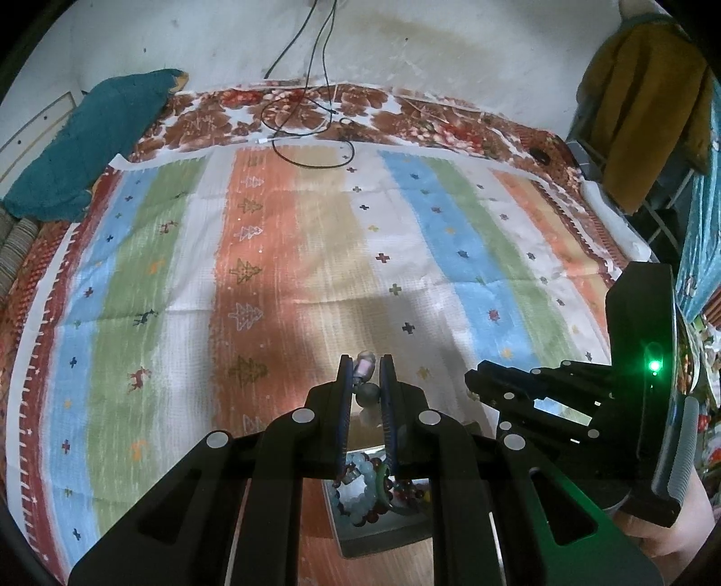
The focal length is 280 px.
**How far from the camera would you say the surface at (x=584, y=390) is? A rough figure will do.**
13 centimetres.

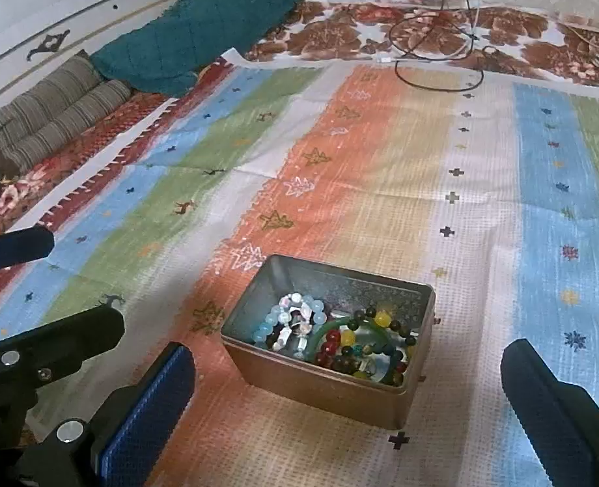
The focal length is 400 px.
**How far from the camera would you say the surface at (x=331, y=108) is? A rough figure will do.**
64 centimetres.

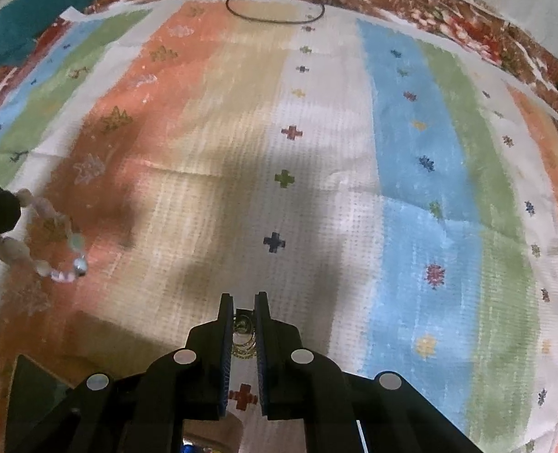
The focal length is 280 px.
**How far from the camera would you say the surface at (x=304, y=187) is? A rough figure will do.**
23 centimetres.

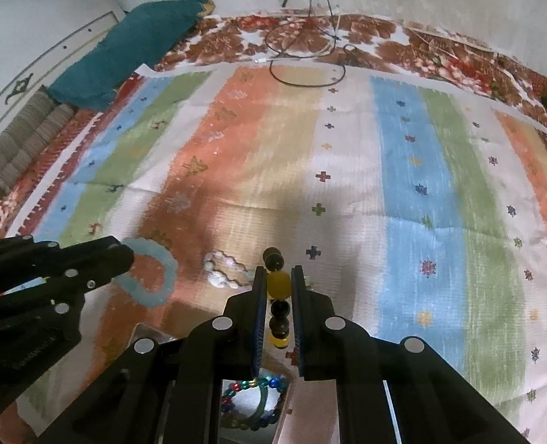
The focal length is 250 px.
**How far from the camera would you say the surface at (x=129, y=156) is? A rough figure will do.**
40 centimetres.

